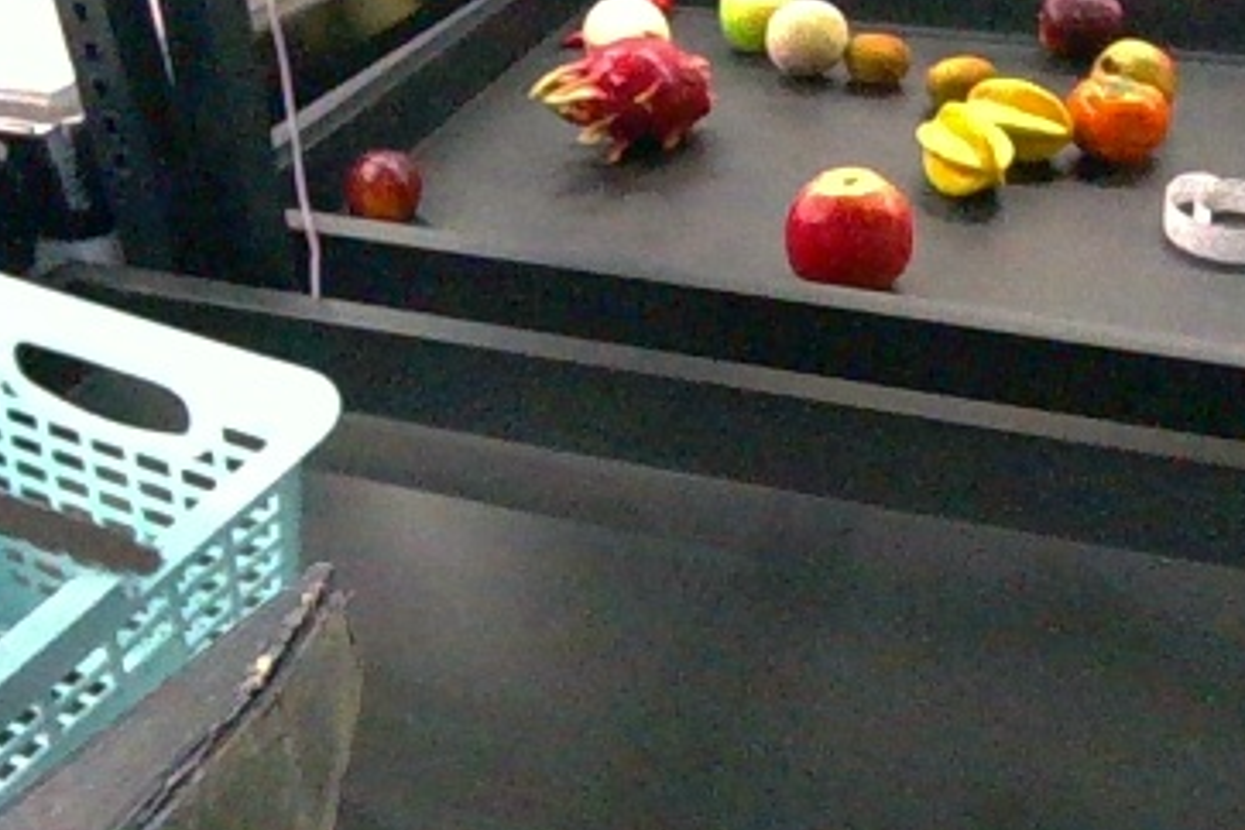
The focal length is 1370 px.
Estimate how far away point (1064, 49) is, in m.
1.41
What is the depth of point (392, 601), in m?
0.74
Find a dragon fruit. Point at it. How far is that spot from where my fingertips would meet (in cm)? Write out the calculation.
Where the fingertips would meet: pixel (883, 601), depth ≈ 10.0 cm
Dragon fruit: pixel (632, 90), depth ≈ 118.1 cm
Ahead = object depth - fingertip depth = 118.1 - 10.0 = 108.1 cm
Right of the fingertips ≈ -13.1 cm
Down from the fingertips ≈ -19.8 cm
Total distance = √(ahead² + right² + down²) = √(108.1² + (-13.1)² + (-19.8)²) = 110.7 cm
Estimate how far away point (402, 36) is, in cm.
129.2
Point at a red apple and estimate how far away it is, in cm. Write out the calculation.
Pixel: (848, 234)
Edge pixels: (790, 218), (910, 233)
Span in pixels = √((910 - 790)² + (233 - 218)²) = 121 px
Real span ≈ 8.7 cm
Distance = focal length · real span / span in pixels = 1370 · 8.7 / 121 = 98.5 cm
